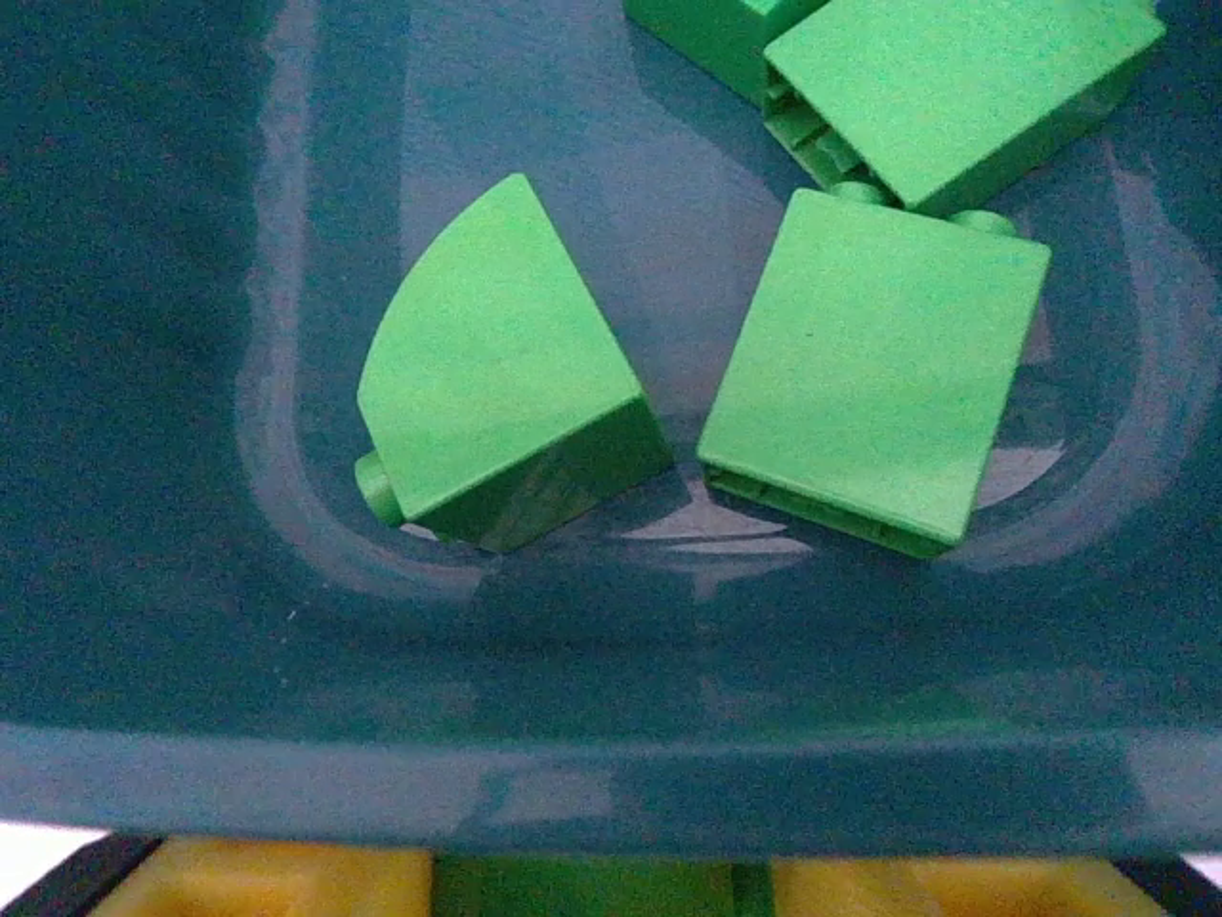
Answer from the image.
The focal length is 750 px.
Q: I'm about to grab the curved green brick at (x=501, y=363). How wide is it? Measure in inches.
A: 1.1 in, roughly.
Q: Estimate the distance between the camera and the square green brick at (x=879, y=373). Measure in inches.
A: That's 3.5 in.
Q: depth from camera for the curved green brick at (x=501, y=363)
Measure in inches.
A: The curved green brick at (x=501, y=363) sits about 3.2 in away.
